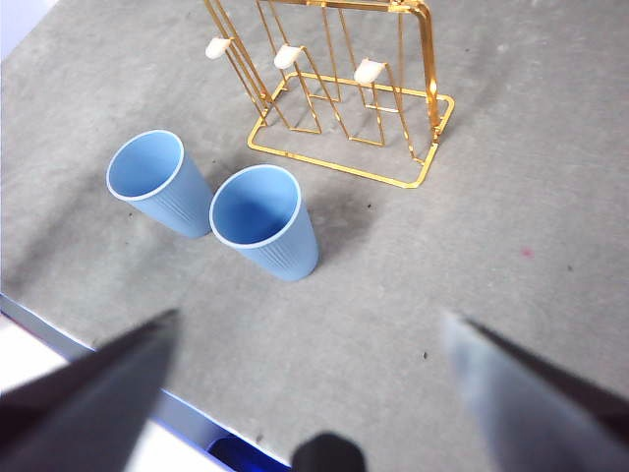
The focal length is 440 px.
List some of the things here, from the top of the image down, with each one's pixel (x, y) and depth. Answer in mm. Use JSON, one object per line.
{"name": "gold wire cup rack", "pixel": [379, 85], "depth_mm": 539}
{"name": "blue plastic cup", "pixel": [152, 172], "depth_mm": 487}
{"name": "blue plastic cup", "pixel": [260, 212], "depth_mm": 441}

